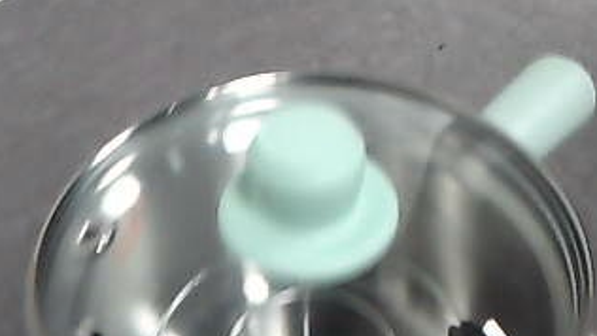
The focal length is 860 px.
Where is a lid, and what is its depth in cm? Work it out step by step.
Position in the image: (271, 250)
Opposite edges: (29, 298), (588, 298)
Span in the image = 588 - 29 = 559 px
Real span ≈ 15.6 cm
Distance = focal length * real span / span in the image = 860 * 15.6 / 559 = 24.0 cm
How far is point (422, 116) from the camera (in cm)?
29.9
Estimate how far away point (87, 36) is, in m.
0.587
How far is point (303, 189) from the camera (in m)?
0.218
